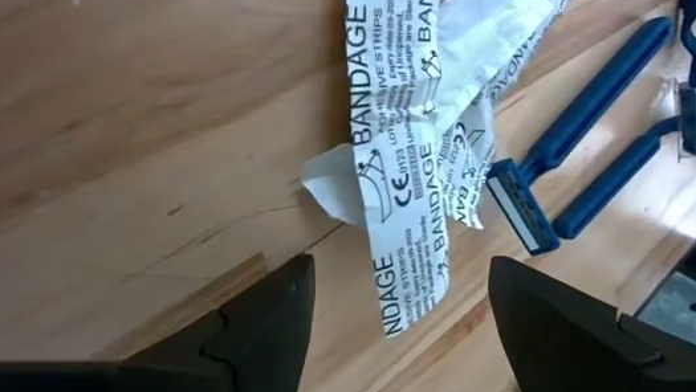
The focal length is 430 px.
**Determine whether the spot at pixel <513, 150> or the spot at pixel <110, 184> is closer to the camera. Use a full sentence.**
In the depth comparison of the spot at pixel <513, 150> and the spot at pixel <110, 184>, the closer one is the spot at pixel <110, 184>.

**Please compare the spot at pixel <599, 294> and the spot at pixel <618, 68> and say which is nearer to the camera. Use a full sentence.**
In the comparison between the spot at pixel <599, 294> and the spot at pixel <618, 68>, the closer to the camera is the spot at pixel <618, 68>.

**i need the depth for the spot at pixel <561, 129>
A rough figure will do. Use a full sentence.**
The scene depth at the spot at pixel <561, 129> is 6 inches.

**Of the two, the spot at pixel <131, 4> and the spot at pixel <436, 28>, which is closest to the camera? Use a full sentence.**
Checking the spot at pixel <131, 4> against the spot at pixel <436, 28>, the one with less depth is the spot at pixel <131, 4>.

**Q: distance between the spot at pixel <436, 28> and the spot at pixel <599, 294>? A rough figure will do. Use a full sentence.**
In the real scene, the spot at pixel <436, 28> and the spot at pixel <599, 294> are separated by 11 inches, point to point.

**I'd like to know the distance between the spot at pixel <561, 129> and the spot at pixel <131, 4>. A rough figure will do. Use a full sentence.**
The 3D distance between the spot at pixel <561, 129> and the spot at pixel <131, 4> comes to 6 inches.

